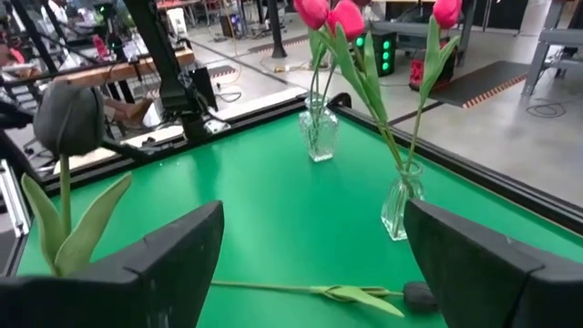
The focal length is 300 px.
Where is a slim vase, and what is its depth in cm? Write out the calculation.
Location: (405, 189)
Edges: (390, 236), (417, 163)
Span in pixels = sqrt((417 - 390)^2 + (236 - 163)^2) = 78 px
True span: about 11.7 cm
Depth = focal length * true span / span in pixels = 300 * 11.7 / 78 = 45.0 cm
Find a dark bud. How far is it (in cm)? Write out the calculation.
Location: (69, 117)
Edges: (61, 154), (79, 87)
Span in pixels = sqrt((79 - 61)^2 + (154 - 87)^2) = 69 px
True span: about 4.1 cm
Depth = focal length * true span / span in pixels = 300 * 4.1 / 69 = 17.8 cm
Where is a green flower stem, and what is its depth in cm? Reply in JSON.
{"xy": [66, 174], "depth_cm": 19.0}
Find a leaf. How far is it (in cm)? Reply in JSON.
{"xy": [74, 255], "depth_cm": 18.7}
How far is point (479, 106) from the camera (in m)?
2.691
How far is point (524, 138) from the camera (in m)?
2.170
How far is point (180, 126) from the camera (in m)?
0.843
